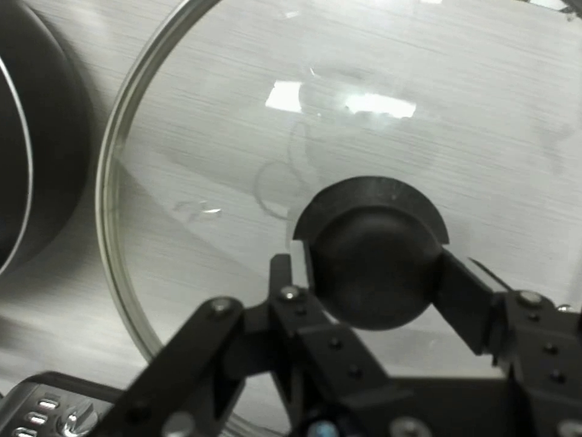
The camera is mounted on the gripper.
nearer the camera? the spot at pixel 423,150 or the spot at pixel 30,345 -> the spot at pixel 423,150
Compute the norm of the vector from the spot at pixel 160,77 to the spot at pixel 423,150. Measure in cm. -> 21 centimeters
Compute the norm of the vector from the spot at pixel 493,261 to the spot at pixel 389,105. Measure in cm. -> 16 centimeters
